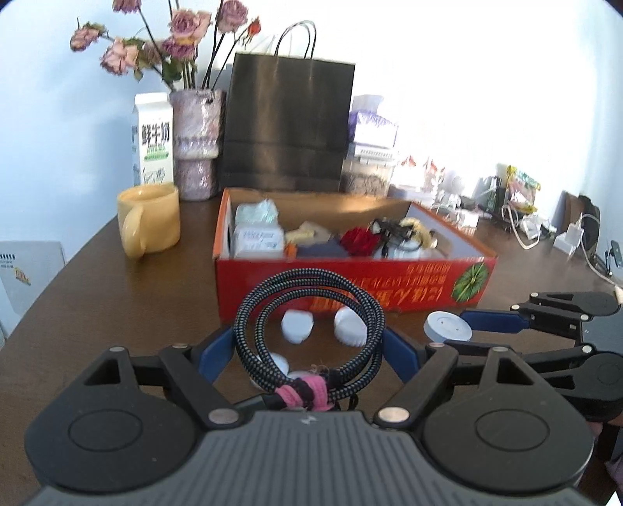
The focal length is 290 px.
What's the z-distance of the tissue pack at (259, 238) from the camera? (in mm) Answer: Roughly 336 mm.
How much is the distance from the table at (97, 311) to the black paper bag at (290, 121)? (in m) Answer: Roughly 0.49 m.
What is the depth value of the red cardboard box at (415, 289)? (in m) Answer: Roughly 0.29 m.
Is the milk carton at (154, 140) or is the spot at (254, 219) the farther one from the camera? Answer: The milk carton at (154, 140).
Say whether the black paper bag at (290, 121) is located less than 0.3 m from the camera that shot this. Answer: No.
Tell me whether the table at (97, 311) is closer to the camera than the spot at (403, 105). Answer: Yes.
